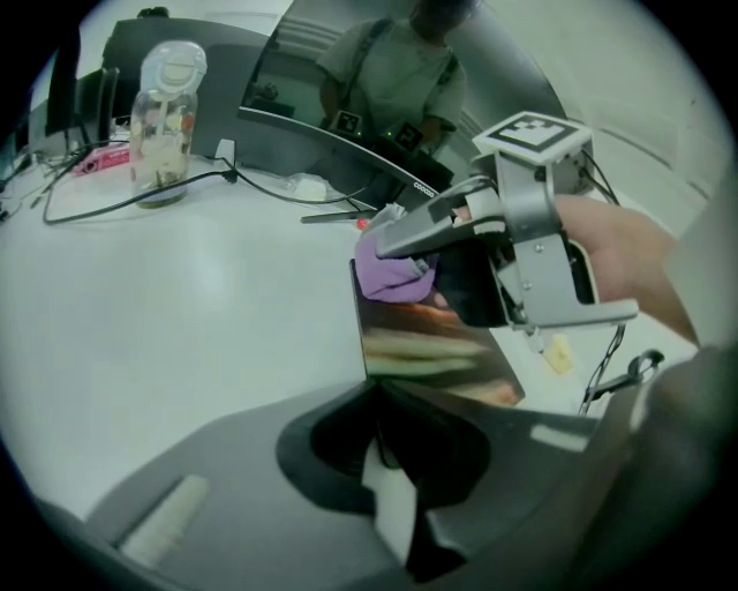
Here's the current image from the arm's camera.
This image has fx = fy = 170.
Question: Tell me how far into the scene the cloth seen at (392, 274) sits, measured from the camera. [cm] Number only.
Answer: 14.9

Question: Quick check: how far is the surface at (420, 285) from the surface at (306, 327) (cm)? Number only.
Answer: 10.5

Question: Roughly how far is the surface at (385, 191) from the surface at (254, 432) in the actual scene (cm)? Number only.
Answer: 42.9

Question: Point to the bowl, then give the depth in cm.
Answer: bowl not found

